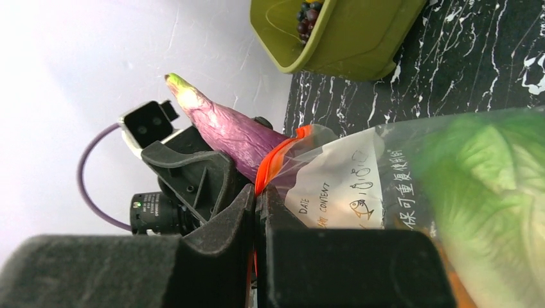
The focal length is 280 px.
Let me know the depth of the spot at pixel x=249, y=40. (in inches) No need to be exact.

30 inches.

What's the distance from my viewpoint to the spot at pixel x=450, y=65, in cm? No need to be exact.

36 centimeters.

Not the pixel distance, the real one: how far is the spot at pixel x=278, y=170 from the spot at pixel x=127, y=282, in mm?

121 millimeters.

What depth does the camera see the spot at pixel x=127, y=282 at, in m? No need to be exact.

0.03 meters.

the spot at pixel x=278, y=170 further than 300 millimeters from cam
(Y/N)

N.

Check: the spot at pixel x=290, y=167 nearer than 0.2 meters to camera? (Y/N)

Y.

